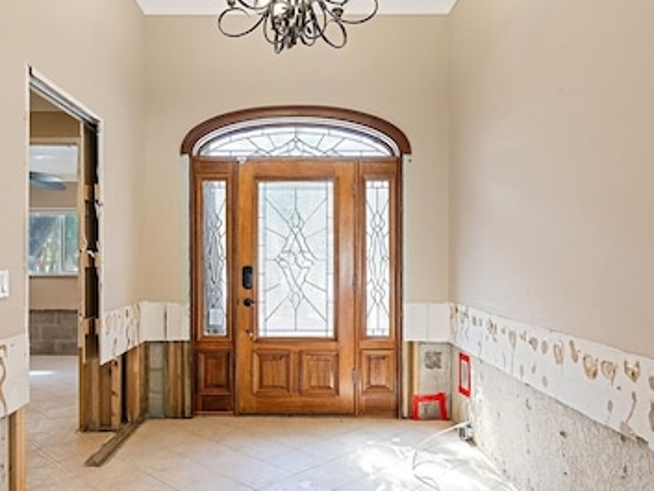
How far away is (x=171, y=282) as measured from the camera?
425 cm

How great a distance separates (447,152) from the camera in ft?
14.4

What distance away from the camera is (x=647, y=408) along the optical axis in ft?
6.32

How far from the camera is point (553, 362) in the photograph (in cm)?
258

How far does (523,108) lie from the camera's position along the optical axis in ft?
9.77

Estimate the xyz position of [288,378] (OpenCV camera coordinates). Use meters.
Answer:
(-0.34, 1.14, 4.35)

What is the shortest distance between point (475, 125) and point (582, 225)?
1592 mm

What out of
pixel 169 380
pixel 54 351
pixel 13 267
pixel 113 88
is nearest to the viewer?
pixel 13 267

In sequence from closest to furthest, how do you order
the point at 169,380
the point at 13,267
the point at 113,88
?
1. the point at 13,267
2. the point at 113,88
3. the point at 169,380

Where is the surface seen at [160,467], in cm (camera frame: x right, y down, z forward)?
(-106, 140, 316)

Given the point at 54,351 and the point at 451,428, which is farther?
the point at 54,351

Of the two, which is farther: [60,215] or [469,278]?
[60,215]

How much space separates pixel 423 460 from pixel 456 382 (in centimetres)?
95

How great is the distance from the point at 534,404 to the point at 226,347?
2.47m

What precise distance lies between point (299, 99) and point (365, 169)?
0.80 meters

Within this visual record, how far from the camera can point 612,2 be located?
7.16 feet

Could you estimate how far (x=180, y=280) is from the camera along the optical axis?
4256mm

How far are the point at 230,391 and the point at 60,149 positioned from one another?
3964mm

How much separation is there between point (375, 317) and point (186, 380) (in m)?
1.67

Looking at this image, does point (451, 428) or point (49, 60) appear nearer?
point (49, 60)

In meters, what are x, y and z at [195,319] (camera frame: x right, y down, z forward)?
(-1.12, 0.63, 4.31)

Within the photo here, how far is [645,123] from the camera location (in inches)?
78.4

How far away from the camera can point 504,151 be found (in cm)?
325
